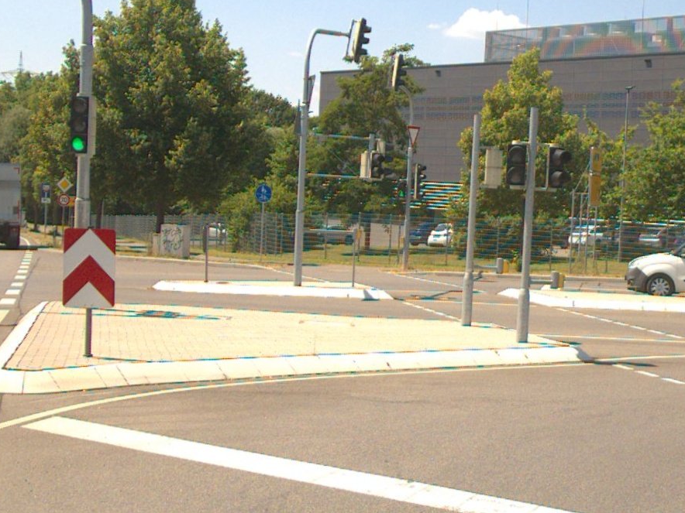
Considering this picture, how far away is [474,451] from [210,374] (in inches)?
168

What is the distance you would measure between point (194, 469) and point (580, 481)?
2.48 m

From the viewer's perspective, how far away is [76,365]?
12181 mm

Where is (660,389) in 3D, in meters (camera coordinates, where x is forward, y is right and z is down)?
(13.93, 3.59, 1.44)

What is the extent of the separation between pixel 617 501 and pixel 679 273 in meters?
23.5

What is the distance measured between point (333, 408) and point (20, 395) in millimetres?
2701

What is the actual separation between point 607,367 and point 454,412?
18.1 ft

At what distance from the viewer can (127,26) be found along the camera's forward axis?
52141 mm

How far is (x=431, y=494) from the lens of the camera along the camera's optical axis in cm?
740

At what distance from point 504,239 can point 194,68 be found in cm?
1542

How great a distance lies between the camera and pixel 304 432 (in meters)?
9.60

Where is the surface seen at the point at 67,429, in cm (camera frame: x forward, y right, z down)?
(939, -201, 121)

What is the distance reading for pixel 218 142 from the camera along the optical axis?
5207 centimetres

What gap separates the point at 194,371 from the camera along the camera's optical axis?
12.5 m

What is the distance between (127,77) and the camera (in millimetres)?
50748

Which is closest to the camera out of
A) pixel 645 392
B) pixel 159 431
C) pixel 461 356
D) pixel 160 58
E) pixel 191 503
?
pixel 191 503

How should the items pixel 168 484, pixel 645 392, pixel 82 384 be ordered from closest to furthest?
pixel 168 484, pixel 82 384, pixel 645 392

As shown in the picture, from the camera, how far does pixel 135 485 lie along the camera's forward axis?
745cm

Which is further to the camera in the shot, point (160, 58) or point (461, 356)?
point (160, 58)

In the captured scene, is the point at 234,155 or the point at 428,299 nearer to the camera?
the point at 428,299

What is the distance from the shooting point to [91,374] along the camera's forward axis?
38.8ft

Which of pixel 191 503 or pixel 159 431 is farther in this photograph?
pixel 159 431

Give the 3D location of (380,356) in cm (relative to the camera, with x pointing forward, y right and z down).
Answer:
(1462, 44, 111)
